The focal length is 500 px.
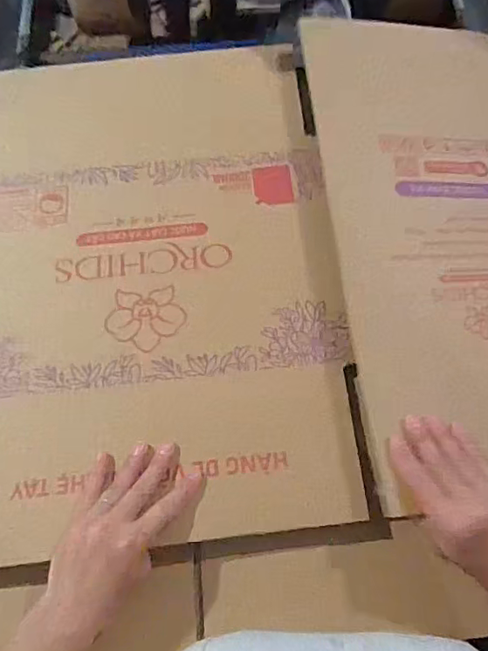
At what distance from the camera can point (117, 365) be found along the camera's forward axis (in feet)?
1.58

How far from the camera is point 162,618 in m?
0.41

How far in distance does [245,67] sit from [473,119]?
26.3 cm

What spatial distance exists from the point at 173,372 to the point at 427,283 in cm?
25.4

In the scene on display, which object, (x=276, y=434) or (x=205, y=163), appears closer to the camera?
(x=276, y=434)

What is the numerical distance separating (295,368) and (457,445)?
15.5 cm

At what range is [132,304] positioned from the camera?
0.50 m

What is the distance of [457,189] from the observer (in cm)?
51.2

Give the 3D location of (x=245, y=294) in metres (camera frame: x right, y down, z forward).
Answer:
(0.005, -0.029, 0.500)

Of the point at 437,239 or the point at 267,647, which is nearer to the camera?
the point at 267,647

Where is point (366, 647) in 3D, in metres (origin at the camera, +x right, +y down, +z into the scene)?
(0.073, 0.190, 0.281)

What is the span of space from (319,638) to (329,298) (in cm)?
29.5

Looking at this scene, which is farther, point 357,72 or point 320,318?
point 357,72

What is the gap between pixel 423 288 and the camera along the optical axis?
467 millimetres

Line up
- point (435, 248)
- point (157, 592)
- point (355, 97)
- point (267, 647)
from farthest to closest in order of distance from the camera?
point (355, 97) > point (435, 248) > point (157, 592) > point (267, 647)

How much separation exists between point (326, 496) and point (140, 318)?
24.1 centimetres

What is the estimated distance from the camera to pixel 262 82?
58.6 centimetres

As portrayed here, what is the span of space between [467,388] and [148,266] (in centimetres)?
32.5

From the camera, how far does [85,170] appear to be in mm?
565

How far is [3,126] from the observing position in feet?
1.90

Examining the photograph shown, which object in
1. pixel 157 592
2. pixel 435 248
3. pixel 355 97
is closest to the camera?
pixel 157 592

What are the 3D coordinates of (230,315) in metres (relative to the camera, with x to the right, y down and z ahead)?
(-0.011, -0.008, 0.492)

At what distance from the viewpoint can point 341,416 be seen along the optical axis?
44.0 cm
